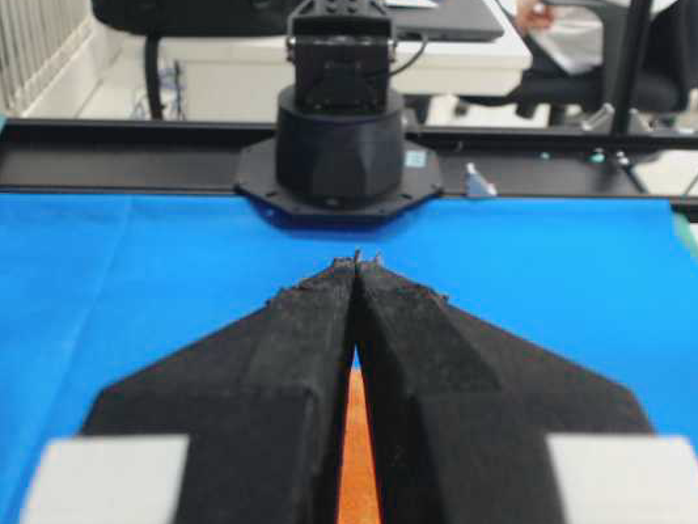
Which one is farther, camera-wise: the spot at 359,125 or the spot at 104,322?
The spot at 359,125

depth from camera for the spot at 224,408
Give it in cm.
Approx. 8 cm

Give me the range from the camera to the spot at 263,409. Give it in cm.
Approx. 8 cm

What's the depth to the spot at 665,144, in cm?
Approx. 96 cm

